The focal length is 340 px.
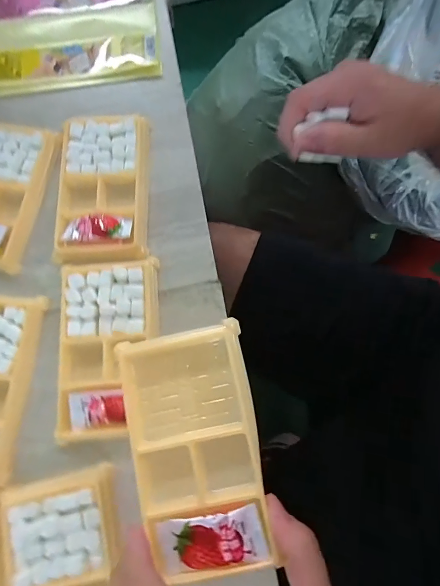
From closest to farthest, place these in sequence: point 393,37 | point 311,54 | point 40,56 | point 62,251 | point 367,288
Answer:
point 62,251
point 40,56
point 367,288
point 393,37
point 311,54

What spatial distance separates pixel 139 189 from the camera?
29.3 centimetres

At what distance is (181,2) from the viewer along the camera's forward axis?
140.9 centimetres

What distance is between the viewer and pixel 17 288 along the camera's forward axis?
0.919ft

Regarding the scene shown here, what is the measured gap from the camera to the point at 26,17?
34.8 cm

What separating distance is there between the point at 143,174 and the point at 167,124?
0.06 metres

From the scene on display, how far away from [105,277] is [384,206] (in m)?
0.48

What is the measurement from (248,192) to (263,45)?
0.853ft

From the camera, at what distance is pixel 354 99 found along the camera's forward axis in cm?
22.9

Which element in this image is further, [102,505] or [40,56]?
[40,56]

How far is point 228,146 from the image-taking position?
0.66 meters

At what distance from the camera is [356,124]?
24.2 centimetres

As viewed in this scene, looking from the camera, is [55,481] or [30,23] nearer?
[55,481]

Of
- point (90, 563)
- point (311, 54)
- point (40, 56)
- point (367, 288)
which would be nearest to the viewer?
point (90, 563)

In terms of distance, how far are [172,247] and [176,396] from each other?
0.423ft

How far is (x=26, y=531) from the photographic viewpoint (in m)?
0.23

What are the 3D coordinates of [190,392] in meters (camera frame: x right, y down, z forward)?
(-0.018, 0.062, 0.211)

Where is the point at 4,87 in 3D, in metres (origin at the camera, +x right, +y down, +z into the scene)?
(-0.206, -0.197, 0.326)

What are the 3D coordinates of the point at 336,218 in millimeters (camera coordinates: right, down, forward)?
(244, -157, 714)

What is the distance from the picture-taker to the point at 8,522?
0.766ft

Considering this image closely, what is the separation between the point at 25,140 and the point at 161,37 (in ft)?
0.54

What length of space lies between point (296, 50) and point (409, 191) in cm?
31.4

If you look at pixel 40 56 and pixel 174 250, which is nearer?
pixel 174 250
